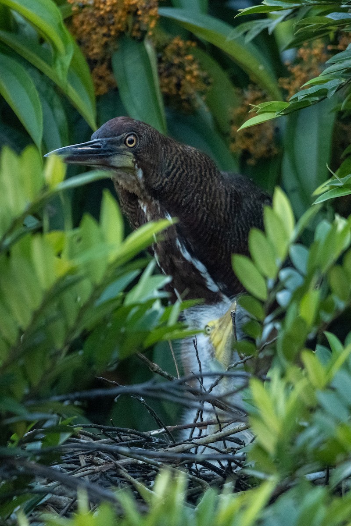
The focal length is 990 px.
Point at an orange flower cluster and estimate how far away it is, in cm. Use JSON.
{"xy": [252, 135], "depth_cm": 147.6}
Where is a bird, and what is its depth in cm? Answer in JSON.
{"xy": [191, 235], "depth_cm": 126.5}
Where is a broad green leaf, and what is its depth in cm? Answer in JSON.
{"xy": [227, 45], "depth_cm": 135.5}
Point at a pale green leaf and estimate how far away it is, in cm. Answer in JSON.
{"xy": [138, 82], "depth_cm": 135.7}
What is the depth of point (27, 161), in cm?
67.5
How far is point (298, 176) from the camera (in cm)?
138.2
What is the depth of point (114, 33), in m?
1.343
